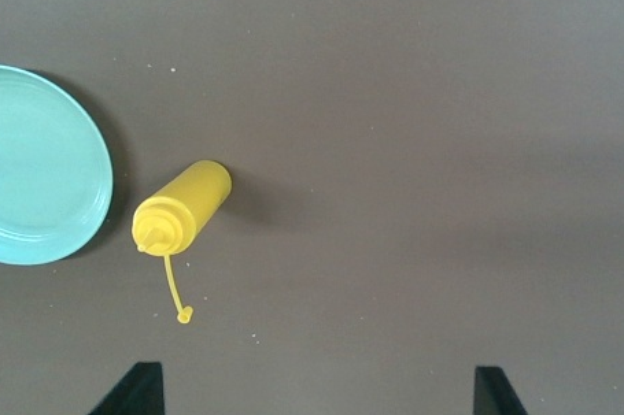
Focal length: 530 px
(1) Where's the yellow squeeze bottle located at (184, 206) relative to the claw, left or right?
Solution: left
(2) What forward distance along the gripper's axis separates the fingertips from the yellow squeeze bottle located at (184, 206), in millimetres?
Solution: 248
